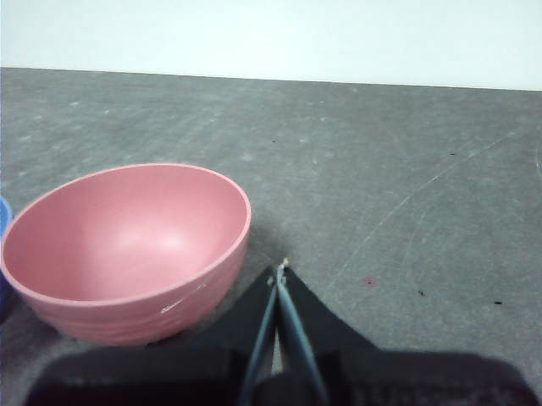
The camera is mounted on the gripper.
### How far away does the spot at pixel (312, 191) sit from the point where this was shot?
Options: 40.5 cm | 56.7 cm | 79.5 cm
40.5 cm

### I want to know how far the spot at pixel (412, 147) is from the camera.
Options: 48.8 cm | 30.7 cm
48.8 cm

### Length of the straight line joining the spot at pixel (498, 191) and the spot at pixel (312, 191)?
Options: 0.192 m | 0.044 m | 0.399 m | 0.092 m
0.192 m

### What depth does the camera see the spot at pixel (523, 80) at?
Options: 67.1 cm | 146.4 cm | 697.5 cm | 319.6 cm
67.1 cm

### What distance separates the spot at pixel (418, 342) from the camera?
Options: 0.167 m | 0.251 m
0.251 m

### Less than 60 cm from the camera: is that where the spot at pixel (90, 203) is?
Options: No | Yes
Yes

